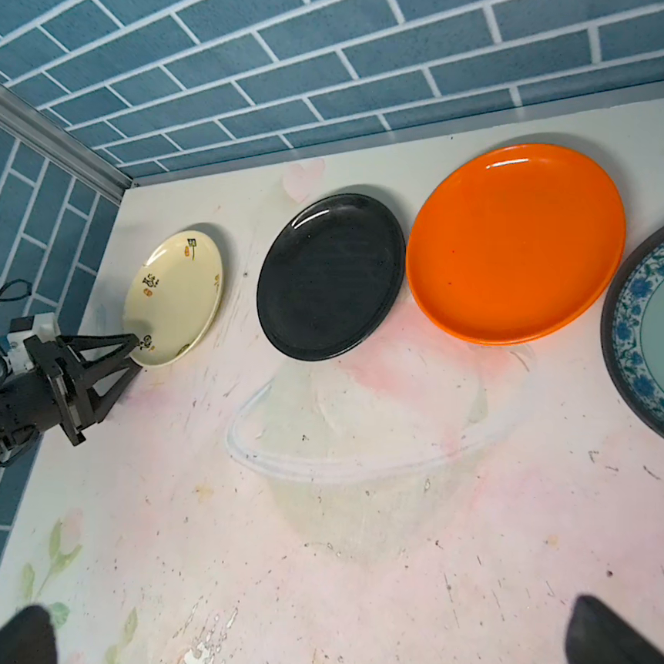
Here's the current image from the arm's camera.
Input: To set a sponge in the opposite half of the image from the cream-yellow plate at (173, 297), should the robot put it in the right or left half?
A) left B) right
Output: B
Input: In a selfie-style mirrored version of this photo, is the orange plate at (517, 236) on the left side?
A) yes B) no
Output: A
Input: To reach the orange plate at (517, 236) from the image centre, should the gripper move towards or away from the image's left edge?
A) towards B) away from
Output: B
